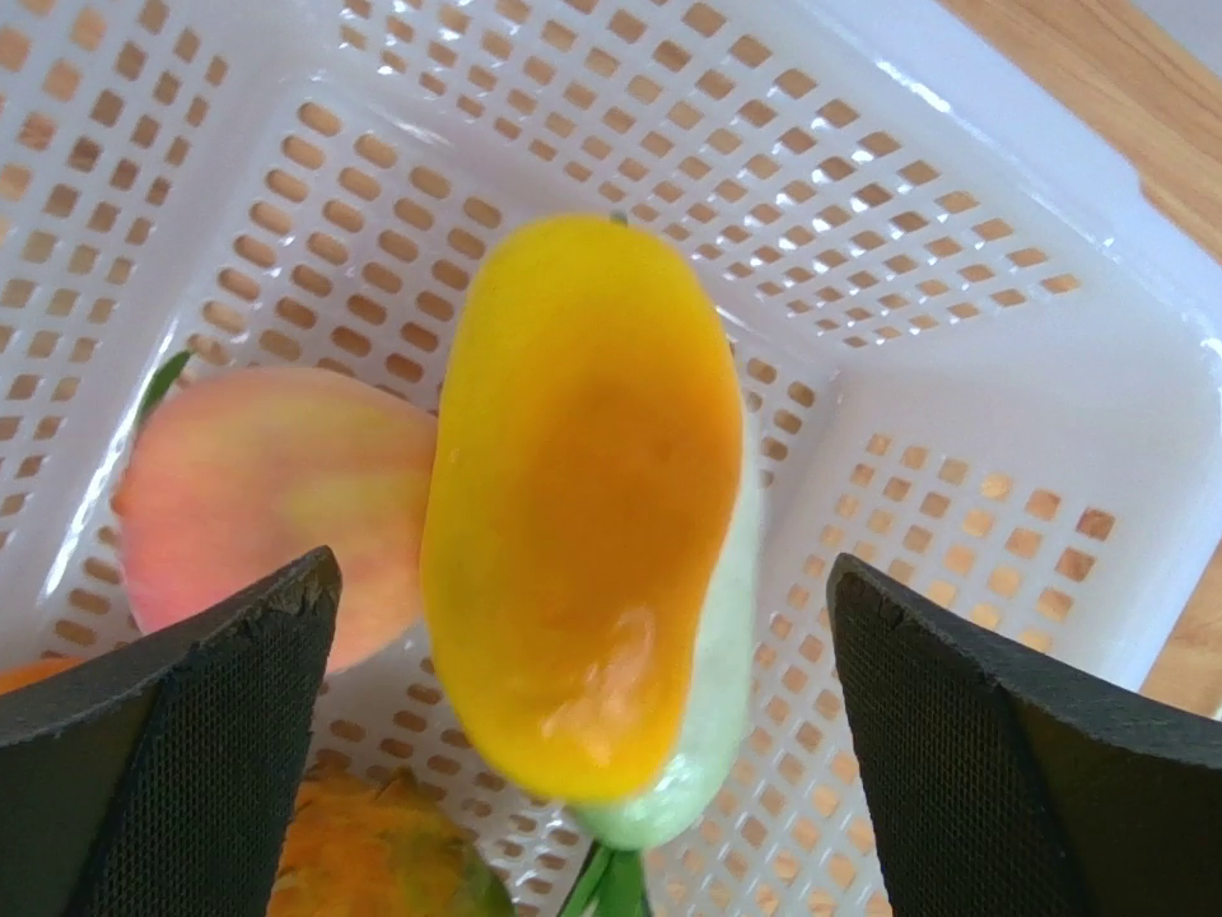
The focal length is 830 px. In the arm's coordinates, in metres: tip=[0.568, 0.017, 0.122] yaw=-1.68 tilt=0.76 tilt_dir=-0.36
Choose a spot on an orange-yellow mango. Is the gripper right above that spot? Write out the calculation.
Orange-yellow mango: at (586, 498)
Spot straight below the gripper: (584, 571)
Gap right in the picture ~ -0.001 m
Gap up in the picture ~ 0.014 m
Picture right, in the arm's axes = (cos(yaw), sin(yaw)) = (cos(-1.68), sin(-1.68)) = (-0.109, -0.994)
Picture up, in the arm's axes = (-sin(yaw), cos(yaw)) = (0.994, -0.109)
Move = gap right * picture right + gap up * picture up = -0.001 * (-0.109, -0.994) + 0.014 * (0.994, -0.109) = (0.014, -0.001) m
Goal = tip + move = (0.568, 0.017) + (0.014, -0.001) = (0.582, 0.016) m
Length of the move = sqrt(0.014**2 + (-0.001)**2) = 0.014 m
Lined up (within 0.02 m)? 0.014 < 0.02, so yes
